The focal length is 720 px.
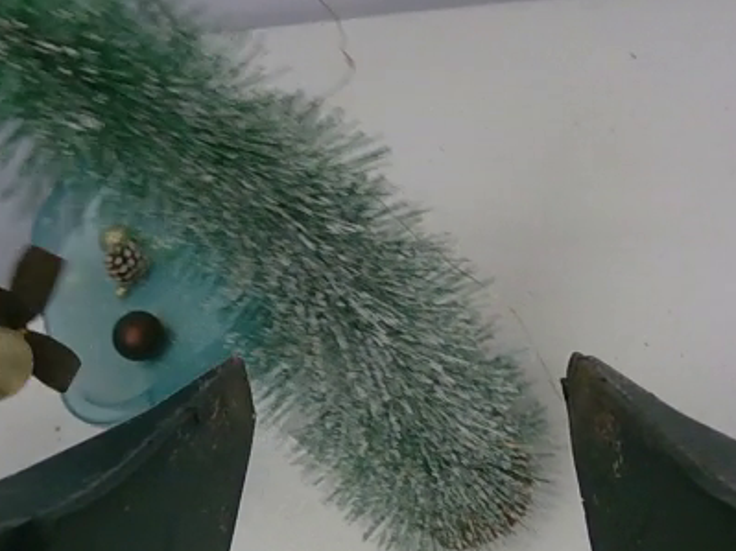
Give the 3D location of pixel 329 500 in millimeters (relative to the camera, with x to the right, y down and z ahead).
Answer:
(-28, 168, 537)

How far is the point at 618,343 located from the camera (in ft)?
1.636

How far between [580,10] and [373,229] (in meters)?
0.534

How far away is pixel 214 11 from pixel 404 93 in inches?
15.27

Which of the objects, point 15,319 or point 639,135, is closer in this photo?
point 15,319

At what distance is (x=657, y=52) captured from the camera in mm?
632

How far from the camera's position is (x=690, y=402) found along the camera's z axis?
453 mm

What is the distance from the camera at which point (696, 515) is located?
79 mm

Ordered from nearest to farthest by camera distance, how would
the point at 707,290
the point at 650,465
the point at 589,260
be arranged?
1. the point at 650,465
2. the point at 707,290
3. the point at 589,260

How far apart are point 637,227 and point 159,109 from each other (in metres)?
0.433

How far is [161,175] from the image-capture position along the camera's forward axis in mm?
222

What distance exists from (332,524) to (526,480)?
15.2cm

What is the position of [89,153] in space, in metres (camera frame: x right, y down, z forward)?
(-0.075, -0.033, 0.201)

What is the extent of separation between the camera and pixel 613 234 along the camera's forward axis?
55.0 cm

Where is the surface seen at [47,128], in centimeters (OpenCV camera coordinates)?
(-8.3, -3.8, 19.2)

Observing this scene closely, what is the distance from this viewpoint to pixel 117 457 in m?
0.092

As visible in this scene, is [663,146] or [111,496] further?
[663,146]

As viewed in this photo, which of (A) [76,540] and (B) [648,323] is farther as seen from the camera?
(B) [648,323]

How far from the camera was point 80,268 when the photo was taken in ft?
2.625

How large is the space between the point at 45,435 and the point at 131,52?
0.625 meters

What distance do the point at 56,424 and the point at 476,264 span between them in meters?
0.444

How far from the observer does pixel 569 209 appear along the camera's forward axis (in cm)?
58.3

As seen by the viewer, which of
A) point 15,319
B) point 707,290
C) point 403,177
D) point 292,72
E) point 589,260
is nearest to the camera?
point 15,319
